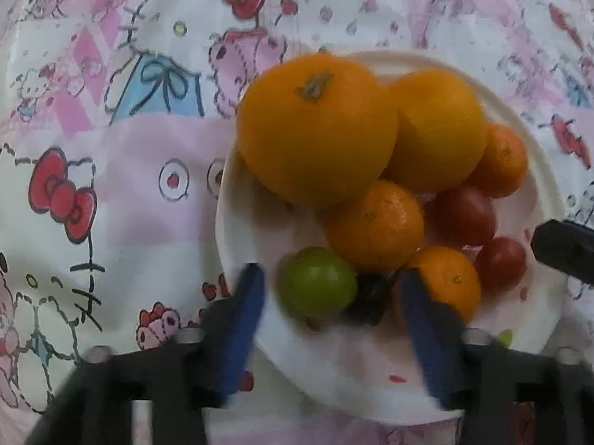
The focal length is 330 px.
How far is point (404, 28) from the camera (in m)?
0.185
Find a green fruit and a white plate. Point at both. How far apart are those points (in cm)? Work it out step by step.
Green fruit: pixel (316, 285), depth ~ 12.5 cm
White plate: pixel (360, 371), depth ~ 13.0 cm
Difference in the image plane ~ 4.7 cm
Depth difference = 13.0 - 12.5 = 0.5 cm
Distance = sqrt(difference in the image plane**2 + depth difference**2) = sqrt(4.7**2 + 0.5**2) = 4.7 cm
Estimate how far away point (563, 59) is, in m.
0.231
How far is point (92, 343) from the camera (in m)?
0.107
